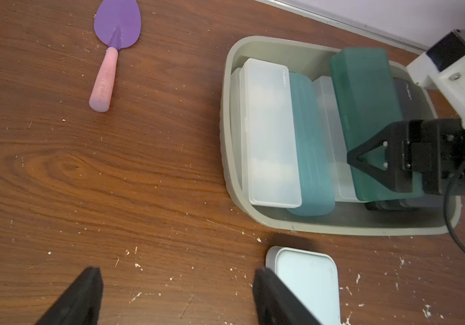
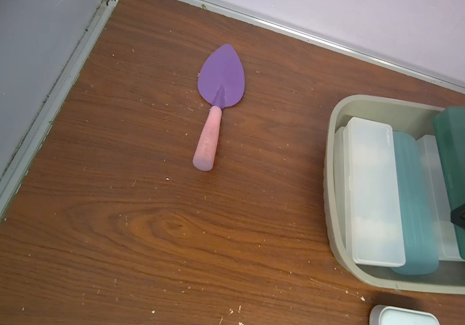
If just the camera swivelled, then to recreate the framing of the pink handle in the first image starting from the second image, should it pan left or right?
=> right
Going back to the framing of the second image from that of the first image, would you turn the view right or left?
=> left
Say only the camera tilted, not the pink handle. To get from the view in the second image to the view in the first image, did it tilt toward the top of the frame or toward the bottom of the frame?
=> toward the bottom of the frame
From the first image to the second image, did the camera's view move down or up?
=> up
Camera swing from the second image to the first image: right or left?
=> right
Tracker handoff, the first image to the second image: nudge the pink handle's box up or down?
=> down
